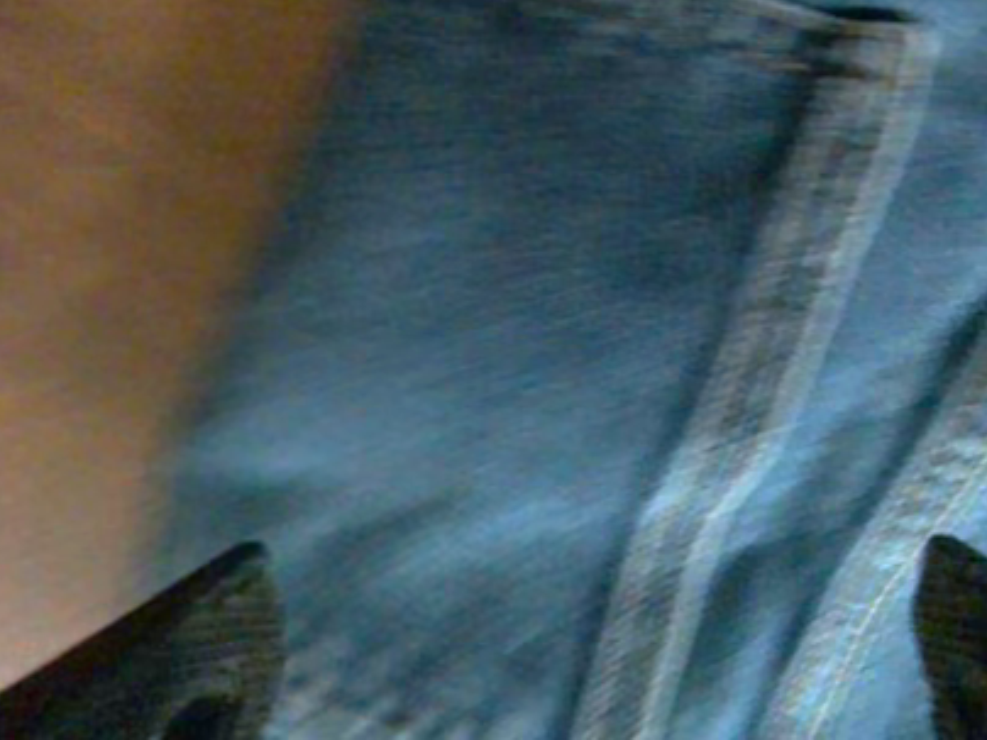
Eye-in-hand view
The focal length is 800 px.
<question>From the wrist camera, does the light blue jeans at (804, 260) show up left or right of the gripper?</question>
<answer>right</answer>
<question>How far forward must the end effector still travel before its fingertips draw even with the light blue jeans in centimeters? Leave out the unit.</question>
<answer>8.8</answer>
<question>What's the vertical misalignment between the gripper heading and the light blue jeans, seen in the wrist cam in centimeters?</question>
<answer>up by 0.5</answer>
